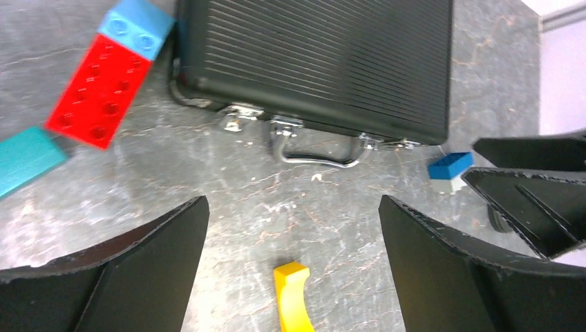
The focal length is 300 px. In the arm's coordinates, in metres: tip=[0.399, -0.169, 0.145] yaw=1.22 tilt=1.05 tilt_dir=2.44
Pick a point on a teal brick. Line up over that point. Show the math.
Teal brick: at (31, 155)
Where the gripper would land: (216, 197)
Error right in the picture ≈ -0.121 m
Error up in the picture ≈ 0.027 m
Picture right, in the arm's axes = (cos(yaw), sin(yaw)) = (cos(1.22), sin(1.22)) = (0.344, 0.939)
Picture up, in the arm's axes = (-sin(yaw), cos(yaw)) = (-0.939, 0.344)
Move = error right × picture right + error up × picture up = -0.121 × (0.344, 0.939) + 0.027 × (-0.939, 0.344) = (-0.067, -0.104) m
Target = tip + move = (0.399, -0.169) + (-0.067, -0.104) = (0.332, -0.273) m
Distance to move = √((-0.067)² + (-0.104)²) = 0.124 m
Lined up to begin with (within 0.02 m)? 0.124 ≥ 0.02, so no
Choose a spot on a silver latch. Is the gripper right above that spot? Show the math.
Silver latch: at (240, 114)
Where the gripper would land: (216, 197)
Error right in the picture ≈ 0.003 m
Error up in the picture ≈ 0.064 m
Picture right, in the arm's axes = (cos(yaw), sin(yaw)) = (cos(1.22), sin(1.22)) = (0.344, 0.939)
Picture up, in the arm's axes = (-sin(yaw), cos(yaw)) = (-0.939, 0.344)
Move = error right × picture right + error up × picture up = 0.003 × (0.344, 0.939) + 0.064 × (-0.939, 0.344) = (-0.059, 0.025) m
Target = tip + move = (0.399, -0.169) + (-0.059, 0.025) = (0.340, -0.144) m
Distance to move = √((-0.059)² + 0.025²) = 0.064 m
Lined up (within 0.02 m)? 0.064 ≥ 0.02, so no
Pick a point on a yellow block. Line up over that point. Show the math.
Yellow block: at (291, 273)
Where the gripper would land: (216, 197)
Error right in the picture ≈ 0.066 m
Error up in the picture ≈ -0.071 m
Picture right, in the arm's axes = (cos(yaw), sin(yaw)) = (cos(1.22), sin(1.22)) = (0.344, 0.939)
Picture up, in the arm's axes = (-sin(yaw), cos(yaw)) = (-0.939, 0.344)
Move = error right × picture right + error up × picture up = 0.066 × (0.344, 0.939) + (-0.071) × (-0.939, 0.344) = (0.089, 0.038) m
Target = tip + move = (0.399, -0.169) + (0.089, 0.038) = (0.488, -0.131) m
Distance to move = √(0.089² + 0.038²) = 0.097 m
Lined up to begin with (within 0.02 m)? 0.097 ≥ 0.02, so no
